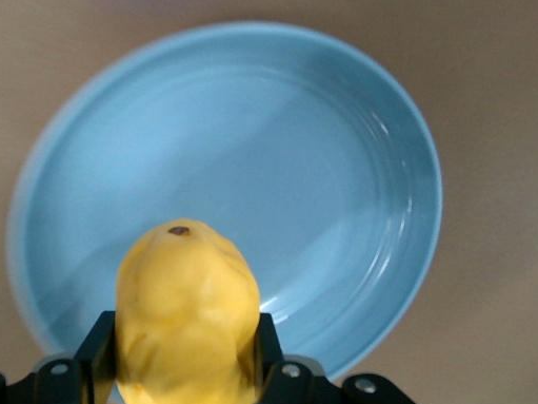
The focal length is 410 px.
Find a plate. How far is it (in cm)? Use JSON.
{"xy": [265, 131], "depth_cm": 19.4}
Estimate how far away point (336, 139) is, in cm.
19.9
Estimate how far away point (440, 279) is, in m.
0.248
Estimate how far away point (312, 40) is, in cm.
17.6
